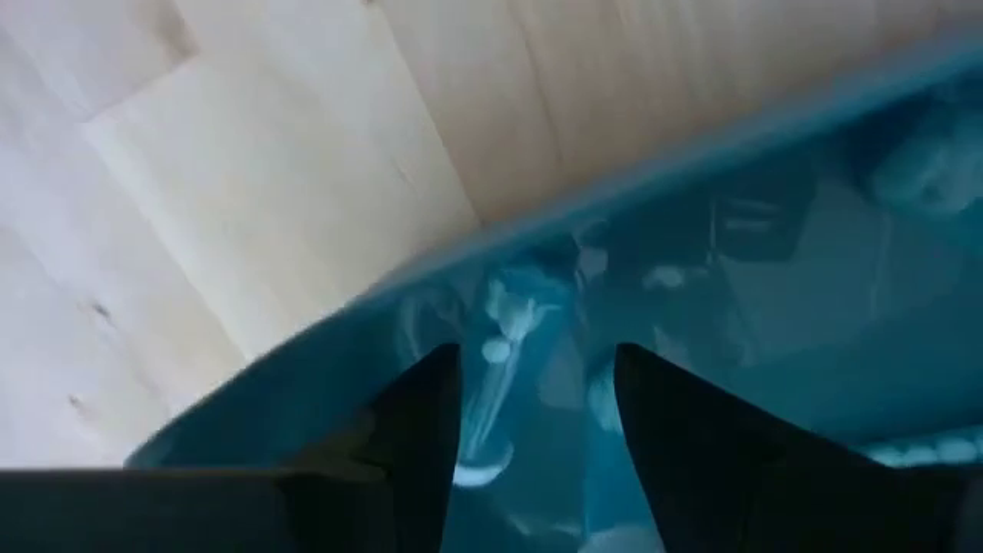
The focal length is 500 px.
### In the wrist camera image, what side-to-side and up-down translation aligns the tool tip with the blue bin located at 738,307, in m? Just the number. Count right and up as positive.
[+0.051, +0.006]

### Along the approach direction, how far must the gripper still advance to reach the blue bin located at 738,307, in m? Just the number.
0.019

